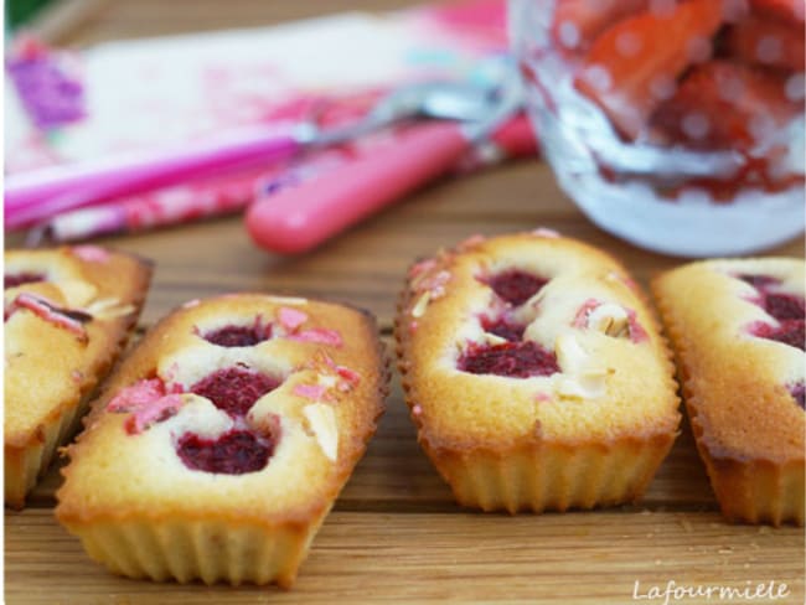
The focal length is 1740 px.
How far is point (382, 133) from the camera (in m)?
0.536
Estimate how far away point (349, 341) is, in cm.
39.4
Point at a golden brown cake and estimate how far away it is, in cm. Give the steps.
Location: (225, 440)
Opposite edges: (91, 554), (368, 316)
Size in pixels = √((368 − 91)² + (554 − 316)²) = 365 px
Actual size ≈ 7.6 cm
Distance from the camera = focal length × actual size ÷ size in pixels = 1740 × 7.6 ÷ 365 = 36.2 cm
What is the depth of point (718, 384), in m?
0.379
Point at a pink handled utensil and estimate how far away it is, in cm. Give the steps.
Location: (206, 156)
Opposite edges: (5, 205), (485, 89)
Size in pixels = √((485 − 5)² + (205 − 89)²) = 494 px
Actual size ≈ 14.3 cm
Distance from the camera = focal length × actual size ÷ size in pixels = 1740 × 14.3 ÷ 494 = 50.4 cm
